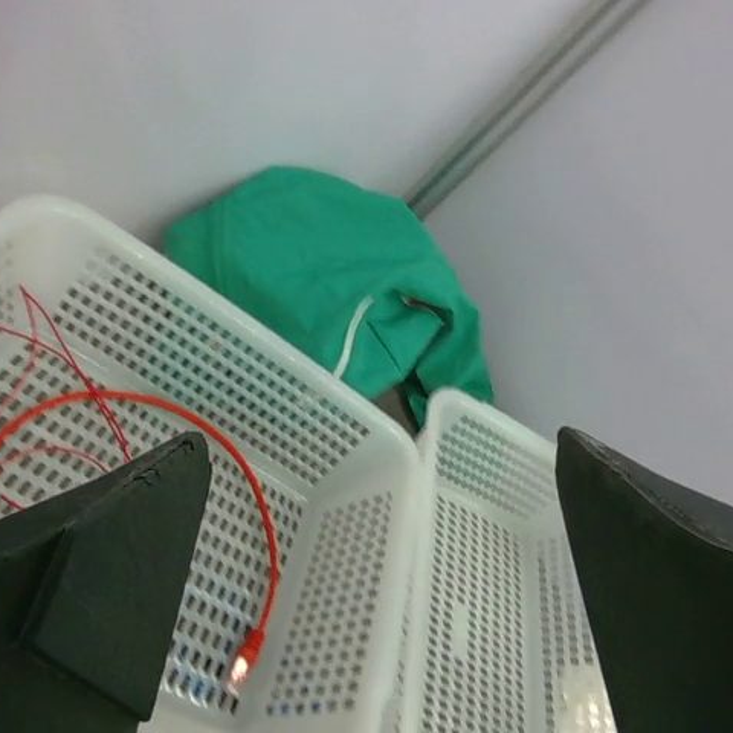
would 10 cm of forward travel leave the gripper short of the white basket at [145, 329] Yes.
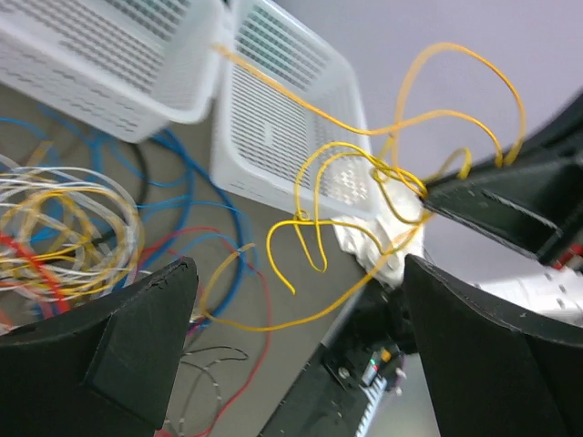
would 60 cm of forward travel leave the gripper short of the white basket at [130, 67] No.
